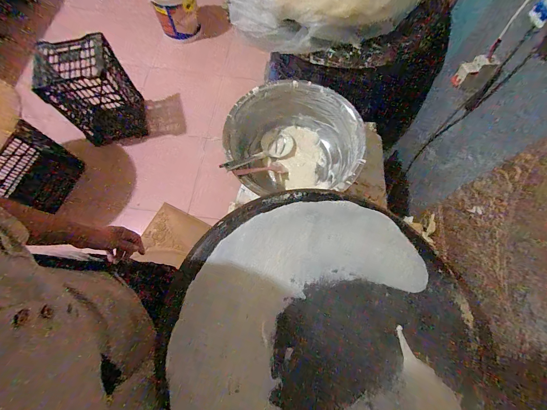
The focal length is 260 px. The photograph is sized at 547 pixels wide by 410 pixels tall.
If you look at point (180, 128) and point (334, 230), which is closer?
point (334, 230)

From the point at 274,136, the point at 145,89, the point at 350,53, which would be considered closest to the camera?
the point at 350,53

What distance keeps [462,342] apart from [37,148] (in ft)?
5.66

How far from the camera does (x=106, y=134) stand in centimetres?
146.3

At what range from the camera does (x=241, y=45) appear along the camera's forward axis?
1843mm

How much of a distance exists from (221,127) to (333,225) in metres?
1.48

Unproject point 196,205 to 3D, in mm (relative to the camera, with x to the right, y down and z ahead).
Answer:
(-488, 1, 1639)

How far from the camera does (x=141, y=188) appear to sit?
1.51m

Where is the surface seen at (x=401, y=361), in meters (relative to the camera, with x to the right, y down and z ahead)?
(0.210, 0.256, 0.422)

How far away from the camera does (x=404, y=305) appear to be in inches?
17.87

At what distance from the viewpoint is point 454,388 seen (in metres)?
0.40

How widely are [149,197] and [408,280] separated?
1441mm

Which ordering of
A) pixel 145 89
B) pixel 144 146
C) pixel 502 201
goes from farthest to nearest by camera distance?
pixel 145 89 > pixel 144 146 > pixel 502 201

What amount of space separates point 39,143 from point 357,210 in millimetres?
1492

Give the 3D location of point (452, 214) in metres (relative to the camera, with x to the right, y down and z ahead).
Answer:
(0.517, 0.026, 0.744)

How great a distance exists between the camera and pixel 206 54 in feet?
6.10

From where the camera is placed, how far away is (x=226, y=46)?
1854 millimetres

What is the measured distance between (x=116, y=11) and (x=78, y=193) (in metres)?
1.29

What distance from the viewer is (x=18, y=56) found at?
3.522 feet

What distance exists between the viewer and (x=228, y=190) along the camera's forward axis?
5.546ft

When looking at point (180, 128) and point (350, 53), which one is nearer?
point (350, 53)

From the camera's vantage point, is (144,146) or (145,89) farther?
(145,89)

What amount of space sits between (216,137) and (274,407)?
159.6cm
